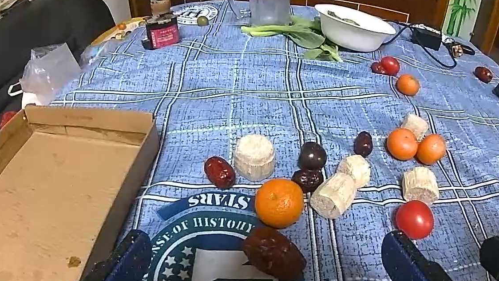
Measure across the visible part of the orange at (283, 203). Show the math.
Real size ≈ 3.4 cm
Opposite edges: (255, 203), (303, 203)
Size in pixels = 303 − 255 = 48 px
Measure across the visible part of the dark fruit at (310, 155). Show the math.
Real size ≈ 2.4 cm
Opposite edges: (299, 153), (326, 158)
Size in pixels = √((326 − 299)² + (158 − 153)²) = 27 px
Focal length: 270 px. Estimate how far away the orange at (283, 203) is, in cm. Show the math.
Distance from the camera = focal length × real size / size in pixels = 270 × 3.4 / 48 = 19.1 cm
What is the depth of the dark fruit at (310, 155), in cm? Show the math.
Distance from the camera = focal length × real size / size in pixels = 270 × 2.4 / 27 = 24.0 cm
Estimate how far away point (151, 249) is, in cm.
10.4
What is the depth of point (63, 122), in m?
0.243
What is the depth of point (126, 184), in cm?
18.3
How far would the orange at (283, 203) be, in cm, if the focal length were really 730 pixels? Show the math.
Distance from the camera = focal length × real size / size in pixels = 730 × 3.4 / 48 = 51.7 cm
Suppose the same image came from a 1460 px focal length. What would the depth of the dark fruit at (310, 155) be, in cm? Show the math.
Distance from the camera = focal length × real size / size in pixels = 1460 × 2.4 / 27 = 129.8 cm
